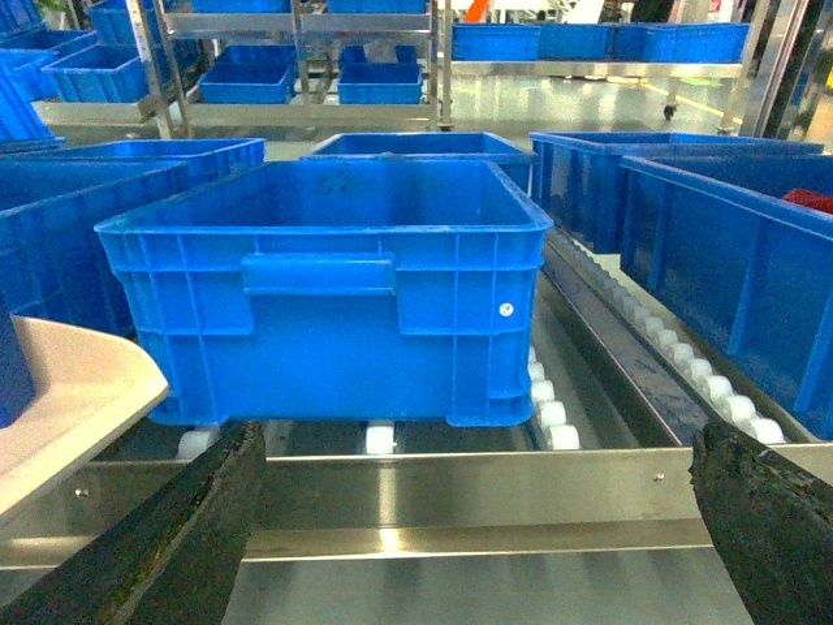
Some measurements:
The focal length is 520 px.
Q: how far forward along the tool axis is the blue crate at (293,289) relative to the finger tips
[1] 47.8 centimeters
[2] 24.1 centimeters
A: 2
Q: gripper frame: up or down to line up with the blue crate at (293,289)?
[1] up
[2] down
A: 2
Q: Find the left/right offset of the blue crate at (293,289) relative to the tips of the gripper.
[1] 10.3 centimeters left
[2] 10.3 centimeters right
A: 1
